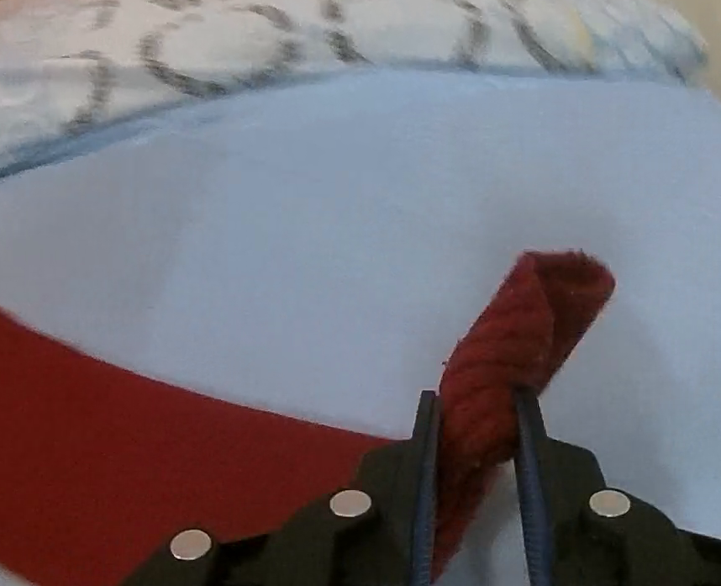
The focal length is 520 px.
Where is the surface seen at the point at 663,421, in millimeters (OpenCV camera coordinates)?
(141, 63, 211)

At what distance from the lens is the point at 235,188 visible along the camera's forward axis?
0.398 meters

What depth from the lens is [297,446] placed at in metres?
0.226

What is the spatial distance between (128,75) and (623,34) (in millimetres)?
575

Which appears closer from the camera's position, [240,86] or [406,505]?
[406,505]

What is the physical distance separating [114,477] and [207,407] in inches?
2.38

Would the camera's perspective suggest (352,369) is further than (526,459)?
Yes

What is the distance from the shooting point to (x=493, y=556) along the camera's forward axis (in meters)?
0.180

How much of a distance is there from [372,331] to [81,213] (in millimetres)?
296

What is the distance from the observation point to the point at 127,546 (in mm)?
191

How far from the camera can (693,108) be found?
0.477 meters

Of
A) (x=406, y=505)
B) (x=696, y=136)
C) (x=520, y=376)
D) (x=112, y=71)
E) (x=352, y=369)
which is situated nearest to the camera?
(x=406, y=505)

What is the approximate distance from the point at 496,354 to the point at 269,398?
0.527ft

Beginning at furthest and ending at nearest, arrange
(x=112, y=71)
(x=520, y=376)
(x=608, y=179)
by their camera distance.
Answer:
(x=112, y=71) → (x=608, y=179) → (x=520, y=376)

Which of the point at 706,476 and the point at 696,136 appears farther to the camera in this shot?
the point at 696,136

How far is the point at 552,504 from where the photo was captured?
7.2cm

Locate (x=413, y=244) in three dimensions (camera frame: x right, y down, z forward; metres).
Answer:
(0.034, -0.031, 0.327)

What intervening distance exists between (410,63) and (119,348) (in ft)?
1.299

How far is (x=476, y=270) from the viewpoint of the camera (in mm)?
304

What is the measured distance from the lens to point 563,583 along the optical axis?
5.7cm

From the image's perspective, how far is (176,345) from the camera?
0.282 meters

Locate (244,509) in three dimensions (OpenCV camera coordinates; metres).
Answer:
(-0.052, 0.091, 0.204)

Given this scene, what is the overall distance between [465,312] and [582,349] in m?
0.067
